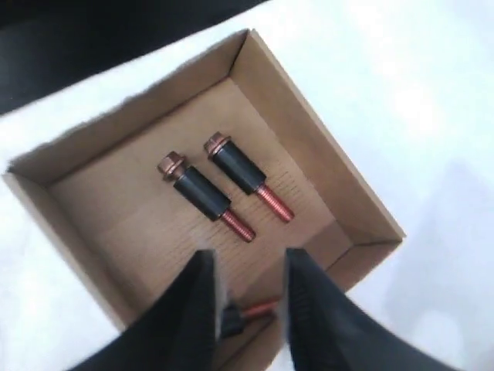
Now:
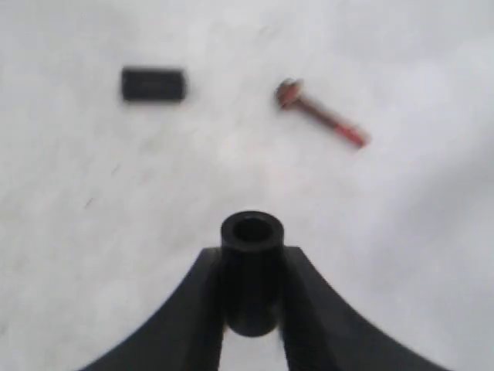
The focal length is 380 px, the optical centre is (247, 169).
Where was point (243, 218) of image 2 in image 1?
moved
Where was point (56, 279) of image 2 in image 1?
out of view
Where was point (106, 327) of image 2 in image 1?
out of view
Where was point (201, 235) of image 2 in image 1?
out of view
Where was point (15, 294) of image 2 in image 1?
out of view
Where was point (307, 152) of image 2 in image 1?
out of view
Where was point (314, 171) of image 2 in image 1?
out of view
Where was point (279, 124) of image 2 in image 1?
out of view
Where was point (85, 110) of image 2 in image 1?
out of view
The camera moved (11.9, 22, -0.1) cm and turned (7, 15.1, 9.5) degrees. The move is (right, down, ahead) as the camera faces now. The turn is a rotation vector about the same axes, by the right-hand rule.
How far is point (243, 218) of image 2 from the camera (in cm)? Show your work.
Match in image 1: it moved, so can't triangulate
Depth ~ 10.8 cm
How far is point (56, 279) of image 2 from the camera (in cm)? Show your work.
Match in image 1: out of view, so can't triangulate
Depth ~ 21.2 cm
